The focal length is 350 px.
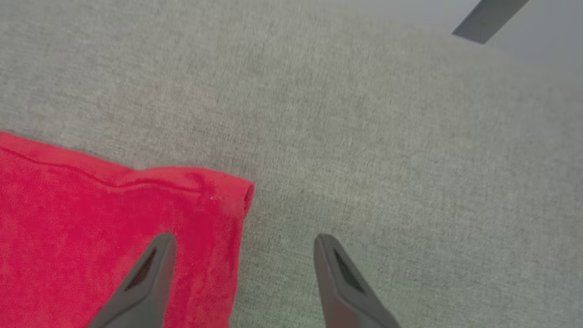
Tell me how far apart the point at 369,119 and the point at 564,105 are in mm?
138

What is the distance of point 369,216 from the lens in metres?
0.180

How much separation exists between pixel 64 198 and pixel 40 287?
0.039 meters

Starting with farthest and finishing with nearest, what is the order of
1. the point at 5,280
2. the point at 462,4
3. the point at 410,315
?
the point at 462,4
the point at 410,315
the point at 5,280

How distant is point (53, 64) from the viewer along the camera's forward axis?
0.169m

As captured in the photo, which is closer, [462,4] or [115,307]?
[115,307]

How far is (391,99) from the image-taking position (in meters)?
0.213

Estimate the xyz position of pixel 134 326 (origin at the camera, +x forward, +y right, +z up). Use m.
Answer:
(0.070, -0.034, -0.035)

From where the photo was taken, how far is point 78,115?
161 mm

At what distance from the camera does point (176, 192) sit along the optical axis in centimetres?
14.6

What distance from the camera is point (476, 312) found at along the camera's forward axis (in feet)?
0.581

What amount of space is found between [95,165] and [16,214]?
0.040 m

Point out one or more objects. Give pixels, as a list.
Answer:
- grey leg (495,3)

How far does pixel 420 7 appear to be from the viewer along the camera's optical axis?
1.378ft

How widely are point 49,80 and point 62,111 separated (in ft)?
0.067

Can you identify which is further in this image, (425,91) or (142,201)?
(425,91)

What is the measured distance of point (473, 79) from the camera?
236 mm

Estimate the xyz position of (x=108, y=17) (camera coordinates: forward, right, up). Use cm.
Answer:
(19.0, -10.4, 8.4)
